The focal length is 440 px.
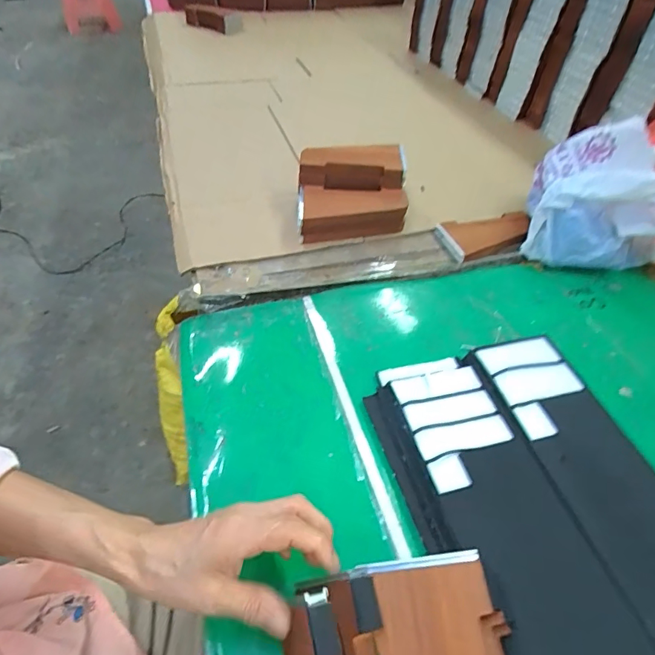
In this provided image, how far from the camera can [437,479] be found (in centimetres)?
37.9

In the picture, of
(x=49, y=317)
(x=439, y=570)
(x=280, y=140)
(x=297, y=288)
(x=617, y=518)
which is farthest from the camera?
(x=49, y=317)

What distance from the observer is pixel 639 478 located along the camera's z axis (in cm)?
39.9

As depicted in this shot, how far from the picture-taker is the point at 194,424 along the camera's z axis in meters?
0.43

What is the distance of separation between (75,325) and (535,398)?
4.579 feet

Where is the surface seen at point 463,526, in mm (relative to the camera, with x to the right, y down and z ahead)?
(106, 154, 355)

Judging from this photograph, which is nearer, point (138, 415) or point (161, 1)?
point (138, 415)

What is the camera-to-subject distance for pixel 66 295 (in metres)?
1.48

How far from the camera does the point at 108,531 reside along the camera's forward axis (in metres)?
0.30

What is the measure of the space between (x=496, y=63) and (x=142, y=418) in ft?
4.02

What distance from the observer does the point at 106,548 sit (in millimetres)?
289

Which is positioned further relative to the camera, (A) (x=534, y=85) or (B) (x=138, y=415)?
(B) (x=138, y=415)

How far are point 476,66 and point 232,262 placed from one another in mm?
848

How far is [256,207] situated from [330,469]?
16.71 inches

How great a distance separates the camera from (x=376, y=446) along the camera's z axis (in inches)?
16.65

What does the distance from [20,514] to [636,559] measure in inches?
17.47

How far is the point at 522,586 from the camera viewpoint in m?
0.33

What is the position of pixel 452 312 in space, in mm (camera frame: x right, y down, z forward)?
(154, -19, 550)

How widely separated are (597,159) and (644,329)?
0.23 meters

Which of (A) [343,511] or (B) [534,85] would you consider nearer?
(A) [343,511]

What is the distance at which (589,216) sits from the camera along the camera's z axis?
0.58 meters

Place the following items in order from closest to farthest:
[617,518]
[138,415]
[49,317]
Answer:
1. [617,518]
2. [138,415]
3. [49,317]

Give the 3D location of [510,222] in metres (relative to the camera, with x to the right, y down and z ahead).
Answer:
(0.276, -0.159, 0.661)
